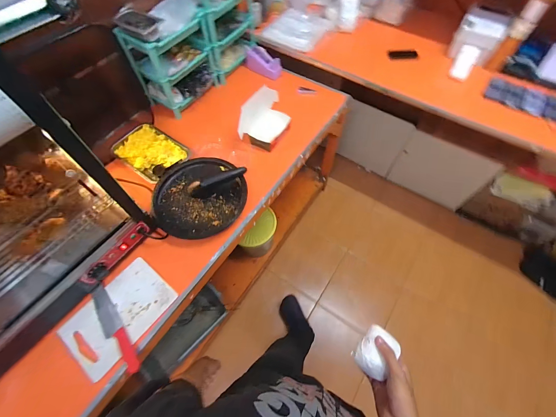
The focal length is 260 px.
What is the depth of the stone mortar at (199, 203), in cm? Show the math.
Endpoints: (151, 199), (247, 199)
Actual size ≈ 36.3 cm
Size in the image = 247 - 151 = 96 px
Distance from the camera = focal length · actual size / size in the image = 260 · 36.3 / 96 = 98.3 cm
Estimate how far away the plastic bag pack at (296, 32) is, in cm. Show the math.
Endpoints: (260, 35), (333, 26)
Actual size ≈ 38.5 cm
Size in the image = √((333 - 260)² + (35 - 26)²) = 74 px
Distance from the camera = focal length · actual size / size in the image = 260 · 38.5 / 74 = 135.3 cm
